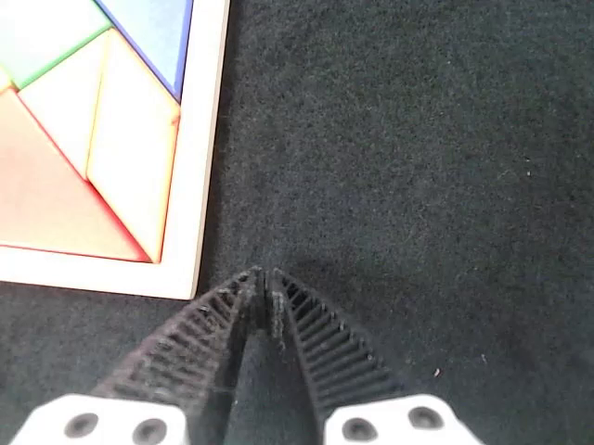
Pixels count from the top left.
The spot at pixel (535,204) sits 14 cm from the camera.
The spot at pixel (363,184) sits 14 cm from the camera.
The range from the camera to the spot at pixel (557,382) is 14 cm.
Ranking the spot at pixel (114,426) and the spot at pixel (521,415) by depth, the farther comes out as the spot at pixel (521,415).
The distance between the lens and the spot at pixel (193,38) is 14 cm.
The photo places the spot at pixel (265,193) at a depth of 14 cm.
